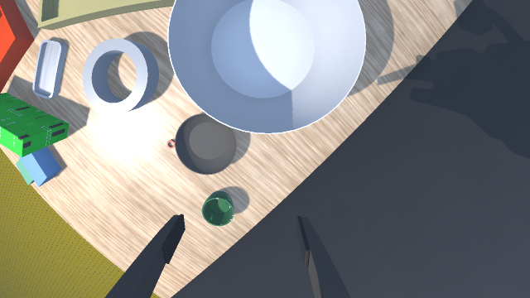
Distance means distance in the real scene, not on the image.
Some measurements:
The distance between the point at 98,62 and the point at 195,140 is 19.2 cm.
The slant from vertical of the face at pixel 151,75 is 1°.
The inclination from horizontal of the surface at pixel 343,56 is 80°.
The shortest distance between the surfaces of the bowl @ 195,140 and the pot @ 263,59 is 2.9 cm.
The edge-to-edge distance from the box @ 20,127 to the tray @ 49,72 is 2.9 cm.
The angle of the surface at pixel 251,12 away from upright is 90°.
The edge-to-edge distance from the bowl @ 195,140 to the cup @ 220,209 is 3.5 cm.
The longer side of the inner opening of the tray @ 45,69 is 9.1 cm.
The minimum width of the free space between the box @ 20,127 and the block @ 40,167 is 2.5 cm.
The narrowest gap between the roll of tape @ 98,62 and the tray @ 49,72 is 8.0 cm.
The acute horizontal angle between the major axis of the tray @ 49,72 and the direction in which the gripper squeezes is 72°.
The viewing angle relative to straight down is 15°.
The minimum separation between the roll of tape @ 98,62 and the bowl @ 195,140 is 6.6 cm.
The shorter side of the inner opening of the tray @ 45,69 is 4.7 cm.
